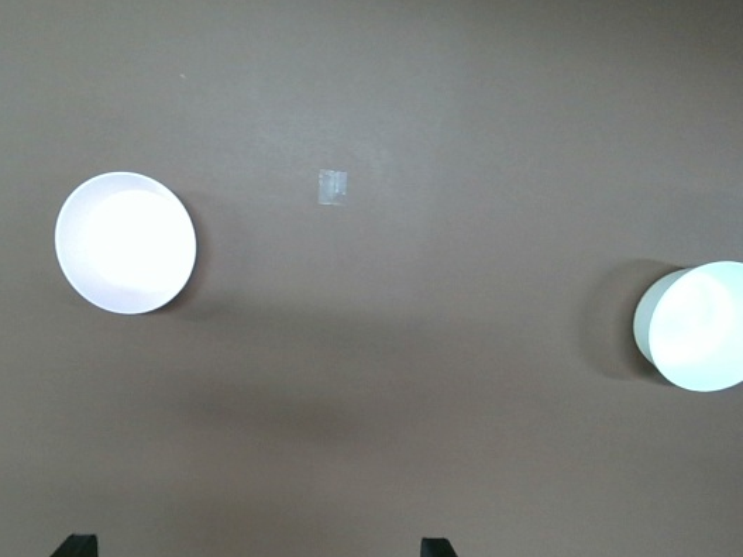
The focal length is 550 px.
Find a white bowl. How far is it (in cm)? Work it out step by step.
Location: (124, 236)
Edges: (125, 172), (125, 313)
Apparent size = 313 - 172 = 141 px
Actual size ≈ 12.2 cm
Depth = focal length · actual size / apparent size = 550 · 12.2 / 141 = 47.6 cm
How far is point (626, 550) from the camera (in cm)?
58.4
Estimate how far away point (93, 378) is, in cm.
54.1
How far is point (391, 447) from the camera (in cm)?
55.6
